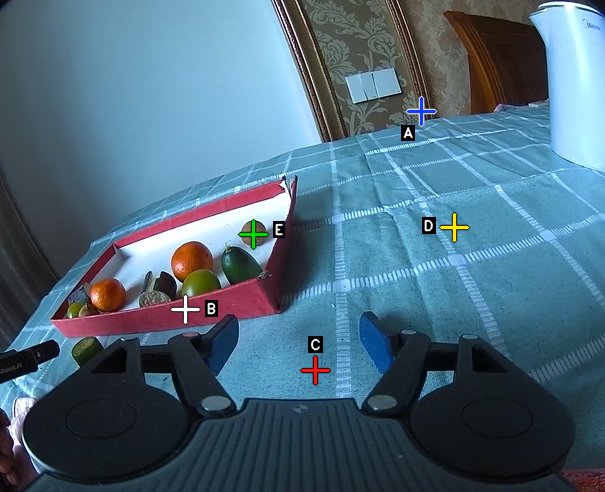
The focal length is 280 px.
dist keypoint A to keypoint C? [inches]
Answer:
37.1
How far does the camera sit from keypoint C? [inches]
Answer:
5.9
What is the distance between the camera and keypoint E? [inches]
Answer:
11.2
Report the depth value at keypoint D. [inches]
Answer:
8.5
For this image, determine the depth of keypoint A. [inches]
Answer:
31.8
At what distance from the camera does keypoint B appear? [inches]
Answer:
8.0
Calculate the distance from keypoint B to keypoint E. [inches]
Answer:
4.4
